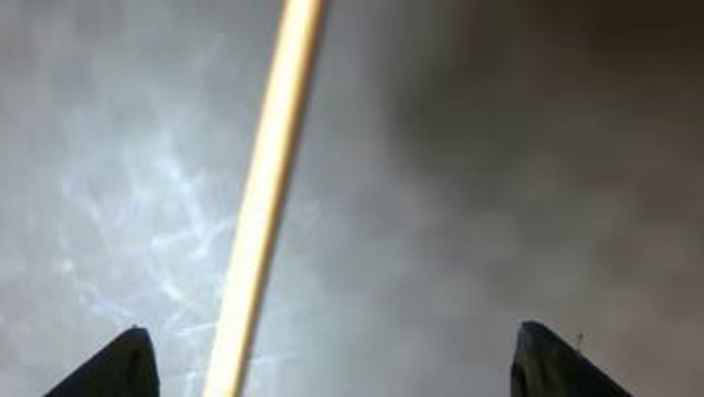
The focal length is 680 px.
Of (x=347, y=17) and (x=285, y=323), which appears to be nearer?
(x=347, y=17)

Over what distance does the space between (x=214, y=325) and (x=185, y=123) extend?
0.176ft

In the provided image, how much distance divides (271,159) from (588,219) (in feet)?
0.25

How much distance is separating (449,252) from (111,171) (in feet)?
0.29

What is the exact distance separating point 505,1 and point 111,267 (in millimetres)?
119

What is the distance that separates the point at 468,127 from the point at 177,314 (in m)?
0.09

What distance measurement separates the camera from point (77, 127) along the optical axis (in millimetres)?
167

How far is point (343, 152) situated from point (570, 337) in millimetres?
71

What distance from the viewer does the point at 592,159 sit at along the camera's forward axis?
0.16 m

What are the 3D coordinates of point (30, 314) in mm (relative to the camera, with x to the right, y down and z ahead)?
(-88, 32, 183)

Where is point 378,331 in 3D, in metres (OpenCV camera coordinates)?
(0.007, 0.033, 0.174)

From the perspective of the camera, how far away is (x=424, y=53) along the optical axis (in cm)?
15.3

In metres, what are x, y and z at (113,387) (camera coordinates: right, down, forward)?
(-0.028, 0.022, 0.079)

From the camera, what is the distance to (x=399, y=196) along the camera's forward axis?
16.3cm

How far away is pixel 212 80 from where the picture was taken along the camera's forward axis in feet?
0.52

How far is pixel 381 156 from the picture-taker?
16.1cm

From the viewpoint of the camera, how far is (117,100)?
0.16 meters

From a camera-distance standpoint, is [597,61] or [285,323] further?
[285,323]

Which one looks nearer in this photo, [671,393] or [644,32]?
[644,32]

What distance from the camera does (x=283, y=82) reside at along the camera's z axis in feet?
0.52

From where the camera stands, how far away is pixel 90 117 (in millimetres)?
166
